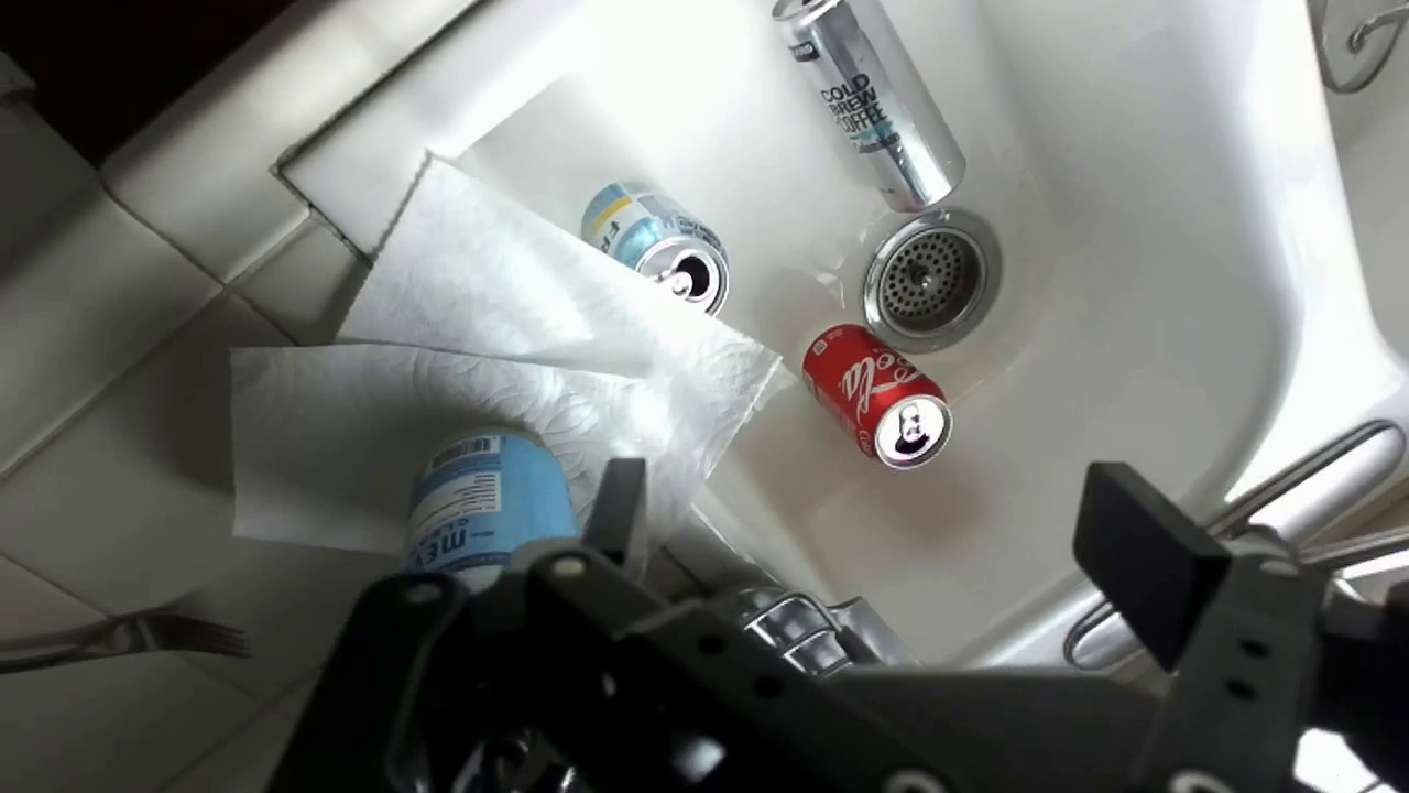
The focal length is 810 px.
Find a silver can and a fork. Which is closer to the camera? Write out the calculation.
Silver can: pixel (839, 34), depth ≈ 48.1 cm
Fork: pixel (159, 629), depth ≈ 37.4 cm
Comparison: 37.4 < 48.1
Closer to the camera: fork
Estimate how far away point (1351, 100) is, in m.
0.636
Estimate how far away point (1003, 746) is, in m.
0.085
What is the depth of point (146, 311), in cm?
30.7
